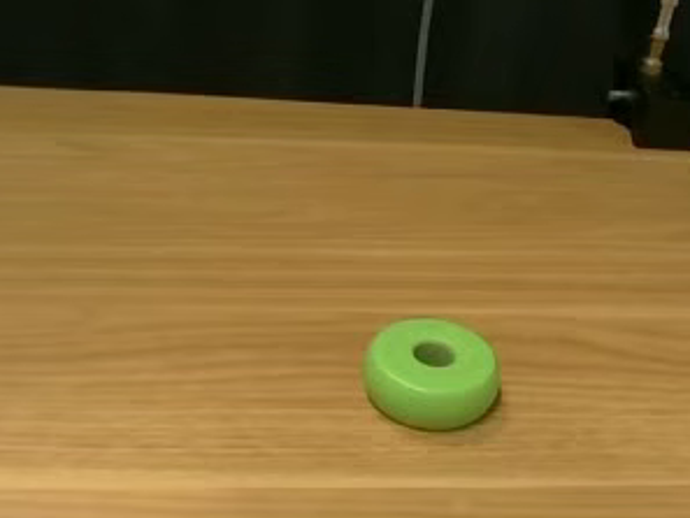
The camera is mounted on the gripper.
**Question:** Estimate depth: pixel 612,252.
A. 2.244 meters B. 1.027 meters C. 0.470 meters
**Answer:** C

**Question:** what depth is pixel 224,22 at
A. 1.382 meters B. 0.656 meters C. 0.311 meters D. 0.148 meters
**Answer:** B

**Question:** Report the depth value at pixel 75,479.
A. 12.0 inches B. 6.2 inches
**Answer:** A

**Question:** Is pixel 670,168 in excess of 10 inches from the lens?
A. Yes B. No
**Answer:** A

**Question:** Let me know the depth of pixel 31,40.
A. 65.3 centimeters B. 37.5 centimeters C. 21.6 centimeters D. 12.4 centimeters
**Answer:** A

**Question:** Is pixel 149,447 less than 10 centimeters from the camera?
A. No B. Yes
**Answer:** A

